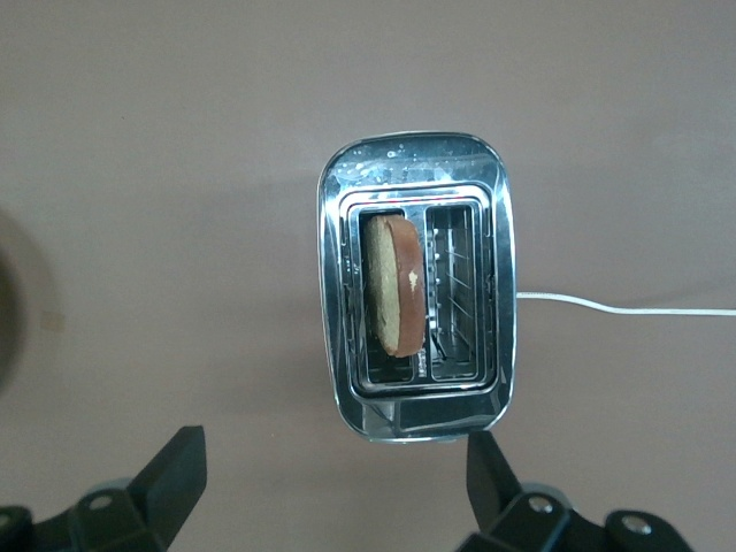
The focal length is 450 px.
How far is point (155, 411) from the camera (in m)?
0.556
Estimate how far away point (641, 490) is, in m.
0.568
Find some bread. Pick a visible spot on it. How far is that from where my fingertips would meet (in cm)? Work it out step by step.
Where the fingertips would meet: at (341, 439), depth ~ 16.4 cm
Bread: at (395, 258), depth ~ 30.8 cm
Ahead = object depth - fingertip depth = 30.8 - 16.4 = 14.4 cm
Right of the fingertips ~ 2.7 cm
Down from the fingertips ~ -7.3 cm
Distance = sqrt(ahead**2 + right**2 + down**2) = sqrt(14.4**2 + 2.7**2 + (-7.3)**2) = 16.4 cm
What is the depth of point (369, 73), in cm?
50.7
